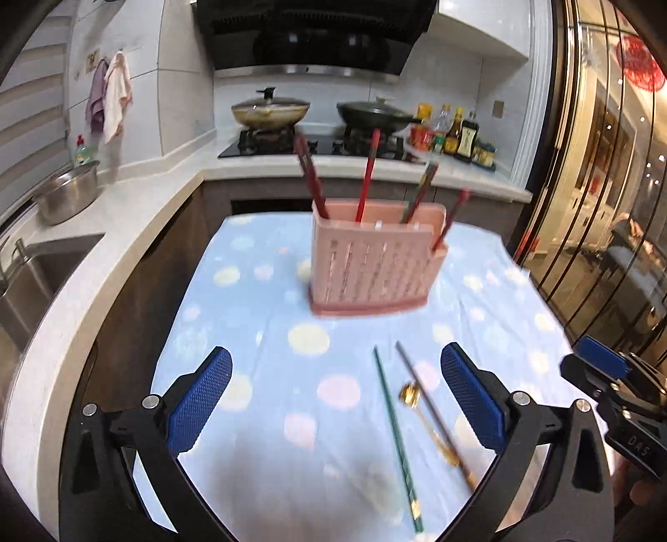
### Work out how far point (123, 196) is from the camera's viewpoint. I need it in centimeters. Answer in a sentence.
Point (123, 196) is at a depth of 51.6 centimeters.

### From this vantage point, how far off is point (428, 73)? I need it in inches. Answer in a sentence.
The camera is separated from point (428, 73) by 39.4 inches.

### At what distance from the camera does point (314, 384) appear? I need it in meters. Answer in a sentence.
The distance between the lens and point (314, 384) is 0.272 meters.

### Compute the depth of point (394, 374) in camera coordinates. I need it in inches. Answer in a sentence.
From the viewpoint of this photo, point (394, 374) is 11.4 inches away.

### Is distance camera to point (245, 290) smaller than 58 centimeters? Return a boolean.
true

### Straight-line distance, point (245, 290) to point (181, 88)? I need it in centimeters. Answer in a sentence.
The distance from point (245, 290) to point (181, 88) is 84.7 centimeters.

